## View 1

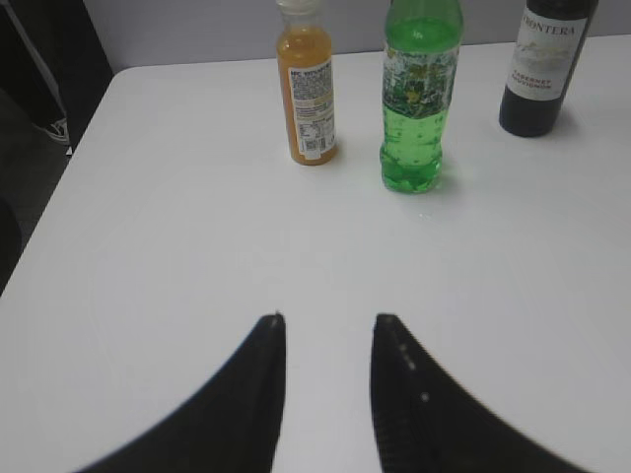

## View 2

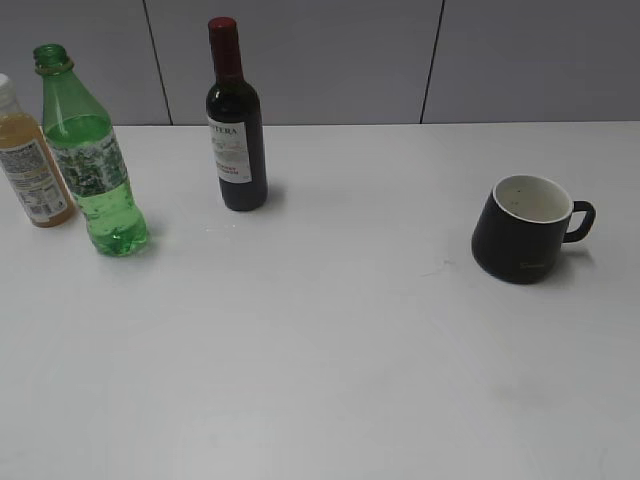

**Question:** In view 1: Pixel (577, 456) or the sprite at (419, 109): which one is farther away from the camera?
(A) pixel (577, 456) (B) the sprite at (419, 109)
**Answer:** (B) the sprite at (419, 109)

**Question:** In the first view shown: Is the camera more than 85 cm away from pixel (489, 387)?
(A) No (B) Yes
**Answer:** (A) No

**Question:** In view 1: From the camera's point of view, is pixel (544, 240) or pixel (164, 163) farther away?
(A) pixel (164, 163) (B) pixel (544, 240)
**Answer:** (A) pixel (164, 163)

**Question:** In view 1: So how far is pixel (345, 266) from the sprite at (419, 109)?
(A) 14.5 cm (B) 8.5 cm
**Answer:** (A) 14.5 cm

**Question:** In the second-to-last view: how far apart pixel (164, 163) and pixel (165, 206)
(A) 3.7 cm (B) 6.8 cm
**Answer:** (B) 6.8 cm

